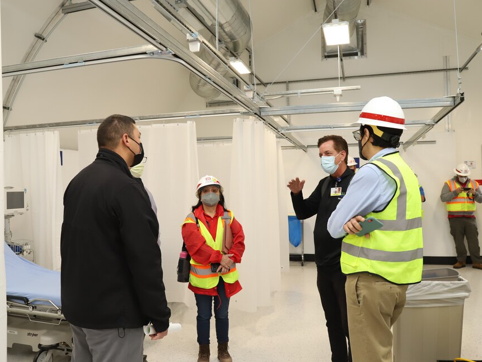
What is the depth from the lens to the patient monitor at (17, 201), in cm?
439.5
